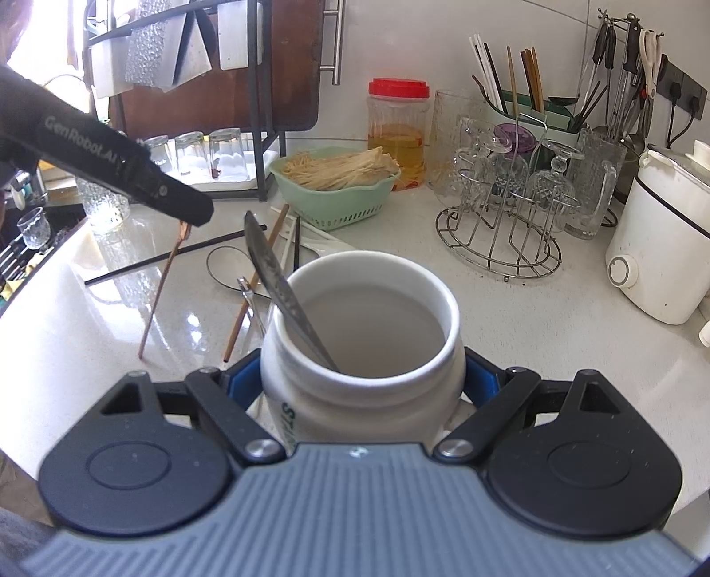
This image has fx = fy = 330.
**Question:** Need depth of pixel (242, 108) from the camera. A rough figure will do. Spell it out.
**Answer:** forty-four centimetres

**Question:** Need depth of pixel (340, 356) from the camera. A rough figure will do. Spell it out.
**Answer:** fourteen centimetres

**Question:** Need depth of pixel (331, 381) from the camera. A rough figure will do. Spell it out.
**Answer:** eight centimetres

